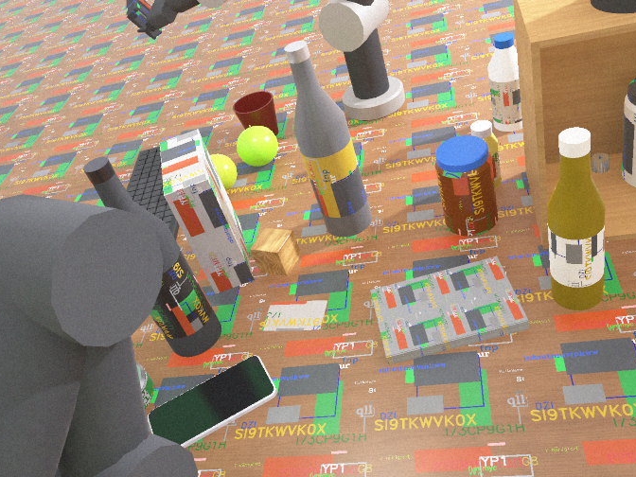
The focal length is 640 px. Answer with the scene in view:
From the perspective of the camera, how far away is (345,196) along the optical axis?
943 mm

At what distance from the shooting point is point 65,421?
0.45m

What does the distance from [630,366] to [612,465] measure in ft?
0.40

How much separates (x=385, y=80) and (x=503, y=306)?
0.59 meters

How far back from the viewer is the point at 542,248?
2.829ft

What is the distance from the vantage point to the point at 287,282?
94.9 centimetres

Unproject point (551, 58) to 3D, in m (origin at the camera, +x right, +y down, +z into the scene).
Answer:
(0.318, -0.246, 0.870)

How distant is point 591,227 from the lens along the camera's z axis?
68.8 cm

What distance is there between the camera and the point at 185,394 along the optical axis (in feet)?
2.71

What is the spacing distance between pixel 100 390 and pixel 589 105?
0.76 metres

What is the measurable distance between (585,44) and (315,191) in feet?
1.38

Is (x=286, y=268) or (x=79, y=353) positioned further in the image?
(x=286, y=268)

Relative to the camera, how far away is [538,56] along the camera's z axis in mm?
685

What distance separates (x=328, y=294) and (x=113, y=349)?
0.47m

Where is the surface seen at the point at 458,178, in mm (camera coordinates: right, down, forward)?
(187, -80, 848)

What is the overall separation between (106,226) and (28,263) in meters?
0.05

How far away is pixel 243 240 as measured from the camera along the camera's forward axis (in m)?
1.04

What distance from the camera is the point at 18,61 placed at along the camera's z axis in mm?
2136

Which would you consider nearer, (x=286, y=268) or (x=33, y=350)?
(x=33, y=350)

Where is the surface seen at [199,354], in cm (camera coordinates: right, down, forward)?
(-16.4, 16.0, 88.5)
